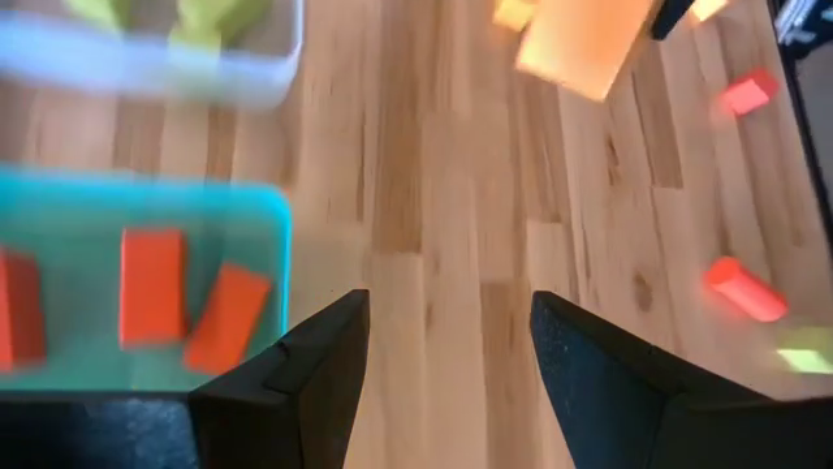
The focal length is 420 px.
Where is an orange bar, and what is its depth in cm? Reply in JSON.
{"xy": [730, 279], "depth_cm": 36.1}
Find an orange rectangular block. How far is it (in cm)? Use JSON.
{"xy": [21, 314], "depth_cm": 21.5}
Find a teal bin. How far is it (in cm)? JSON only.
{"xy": [68, 214], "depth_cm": 24.5}
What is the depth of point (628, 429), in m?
0.068
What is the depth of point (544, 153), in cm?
36.2
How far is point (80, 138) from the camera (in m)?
0.259
